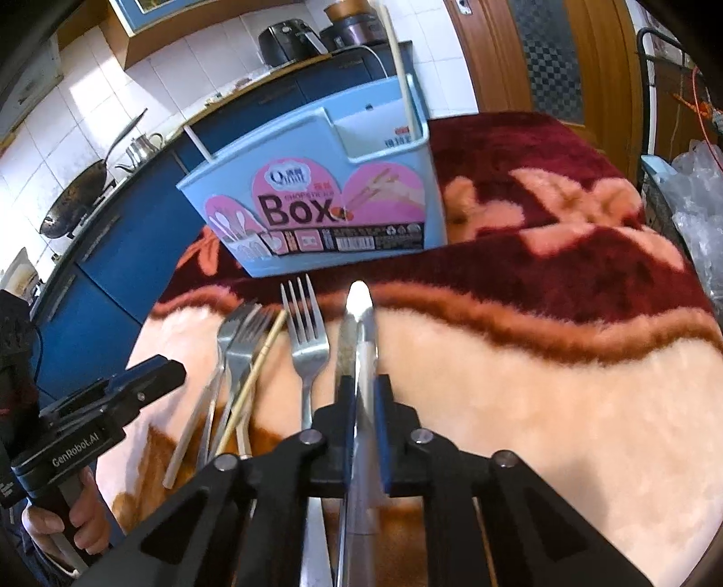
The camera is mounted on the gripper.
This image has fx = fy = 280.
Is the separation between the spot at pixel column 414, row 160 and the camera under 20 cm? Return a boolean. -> True
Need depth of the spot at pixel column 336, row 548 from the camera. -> Roughly 9.1 cm.
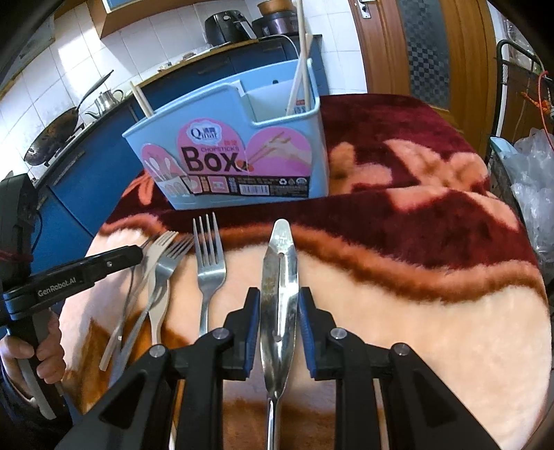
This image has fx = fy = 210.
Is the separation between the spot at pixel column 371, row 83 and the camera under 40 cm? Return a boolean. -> False
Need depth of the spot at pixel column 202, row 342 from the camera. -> Roughly 7.1 cm.
